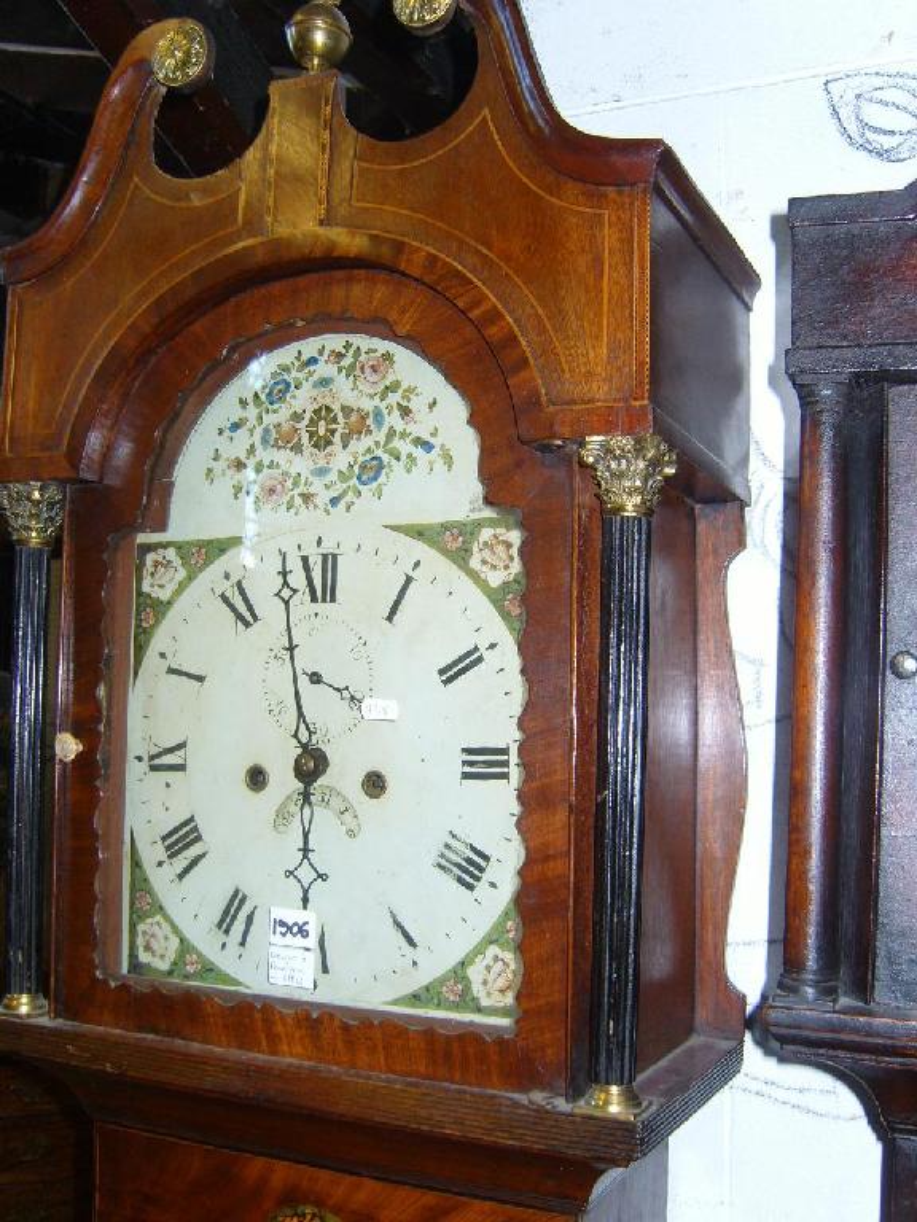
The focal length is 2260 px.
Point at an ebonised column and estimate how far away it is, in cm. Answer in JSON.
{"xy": [623, 753], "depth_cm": 149.4}
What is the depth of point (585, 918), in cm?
150.7
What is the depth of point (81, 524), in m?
1.706
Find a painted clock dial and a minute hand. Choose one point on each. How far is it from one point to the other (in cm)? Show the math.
Painted clock dial: at (328, 697), depth ≈ 160.2 cm
Minute hand: at (290, 649), depth ≈ 162.1 cm
Gap across the image ≈ 4.4 cm
Depth gap = 162.1 − 160.2 = 1.9 cm
Straight-line distance = √(gap across the image² + depth gap²) = √(4.4² + 1.9²) = 4.8 cm
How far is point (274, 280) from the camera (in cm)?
164.3
